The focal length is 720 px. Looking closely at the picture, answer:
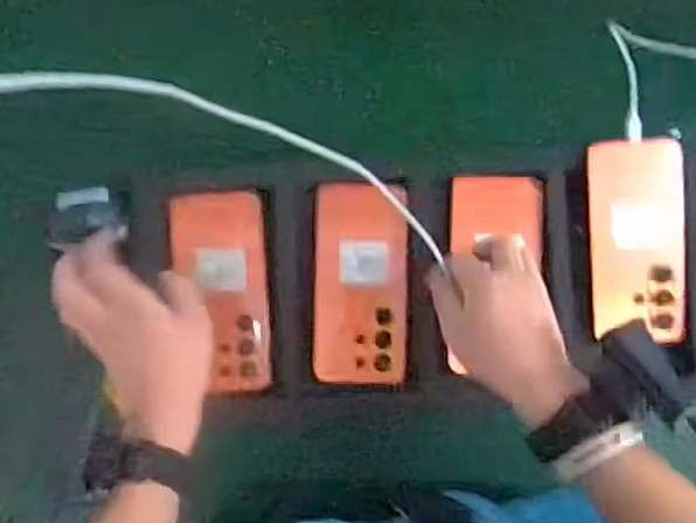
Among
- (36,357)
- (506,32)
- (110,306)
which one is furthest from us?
(36,357)

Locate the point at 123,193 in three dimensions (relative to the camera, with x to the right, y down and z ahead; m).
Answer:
(-0.191, -0.058, 0.612)

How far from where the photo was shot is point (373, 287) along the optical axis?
61.5 cm

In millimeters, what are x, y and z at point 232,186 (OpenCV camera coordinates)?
(-98, -64, 614)

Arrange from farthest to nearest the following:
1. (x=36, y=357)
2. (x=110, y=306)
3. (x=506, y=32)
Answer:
1. (x=36, y=357)
2. (x=506, y=32)
3. (x=110, y=306)

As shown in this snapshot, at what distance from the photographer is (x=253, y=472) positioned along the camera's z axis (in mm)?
596

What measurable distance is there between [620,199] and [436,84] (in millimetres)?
183

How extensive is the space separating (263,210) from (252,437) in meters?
0.19

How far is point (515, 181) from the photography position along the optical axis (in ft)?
2.01

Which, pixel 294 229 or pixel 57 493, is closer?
pixel 294 229

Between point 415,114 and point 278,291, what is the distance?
0.621 feet

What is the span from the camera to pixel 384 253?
2.010ft

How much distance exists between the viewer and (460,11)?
578 millimetres

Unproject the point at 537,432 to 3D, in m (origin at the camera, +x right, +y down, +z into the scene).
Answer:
(0.121, 0.109, 0.460)

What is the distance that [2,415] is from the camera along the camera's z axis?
73.0 cm

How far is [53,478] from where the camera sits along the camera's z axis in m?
0.75

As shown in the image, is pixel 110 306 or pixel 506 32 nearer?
pixel 110 306

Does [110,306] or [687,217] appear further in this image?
[687,217]

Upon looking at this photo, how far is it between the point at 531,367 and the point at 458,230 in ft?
0.59

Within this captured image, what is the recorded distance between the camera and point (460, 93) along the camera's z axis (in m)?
0.60

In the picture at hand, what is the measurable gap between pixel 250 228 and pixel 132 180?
0.351ft

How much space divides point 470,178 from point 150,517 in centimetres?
36.6

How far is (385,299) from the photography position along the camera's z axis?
2.014 ft
